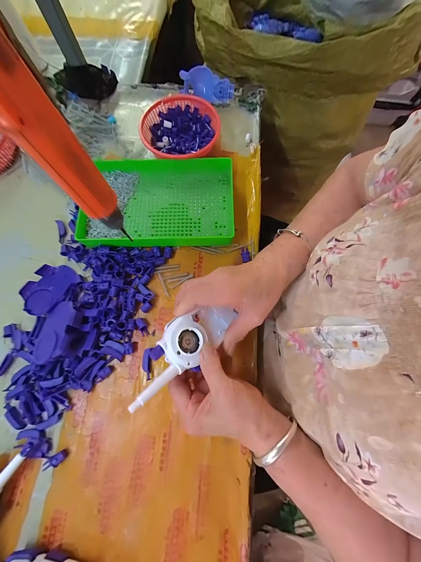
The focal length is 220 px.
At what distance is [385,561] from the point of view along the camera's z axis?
0.194 metres

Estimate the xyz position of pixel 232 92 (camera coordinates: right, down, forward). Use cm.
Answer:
(4.3, -37.2, 44.3)

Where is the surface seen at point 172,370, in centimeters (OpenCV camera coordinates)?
(-4.2, 10.1, 25.1)

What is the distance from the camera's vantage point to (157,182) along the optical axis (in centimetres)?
39.1

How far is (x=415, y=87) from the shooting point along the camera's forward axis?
1.074 meters

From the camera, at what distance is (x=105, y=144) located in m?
0.429

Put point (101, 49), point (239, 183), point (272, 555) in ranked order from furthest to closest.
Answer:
point (272, 555), point (101, 49), point (239, 183)

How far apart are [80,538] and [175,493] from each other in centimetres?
12.6

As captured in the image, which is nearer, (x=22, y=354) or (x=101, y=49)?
(x=22, y=354)

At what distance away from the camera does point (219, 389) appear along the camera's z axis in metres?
0.228

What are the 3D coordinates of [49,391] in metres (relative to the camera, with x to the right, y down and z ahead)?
(-0.214, 0.147, 0.298)

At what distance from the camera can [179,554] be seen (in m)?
0.267

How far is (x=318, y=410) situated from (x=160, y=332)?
0.725ft

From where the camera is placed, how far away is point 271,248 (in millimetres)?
303

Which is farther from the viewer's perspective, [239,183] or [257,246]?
[239,183]

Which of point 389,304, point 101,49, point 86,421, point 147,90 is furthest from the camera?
point 101,49

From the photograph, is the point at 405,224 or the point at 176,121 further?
the point at 176,121

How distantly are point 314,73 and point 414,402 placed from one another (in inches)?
21.94

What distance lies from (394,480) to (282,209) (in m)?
0.733

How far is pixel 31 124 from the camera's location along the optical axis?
0.130m

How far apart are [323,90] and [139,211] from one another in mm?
447

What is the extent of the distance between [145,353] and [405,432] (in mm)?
281

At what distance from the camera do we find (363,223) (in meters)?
0.217
